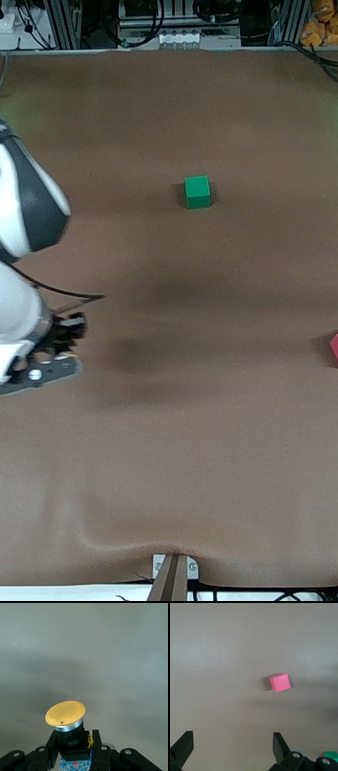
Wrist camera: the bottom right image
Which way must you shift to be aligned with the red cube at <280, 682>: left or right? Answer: Right
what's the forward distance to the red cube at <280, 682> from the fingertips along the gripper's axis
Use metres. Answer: 0.380 m
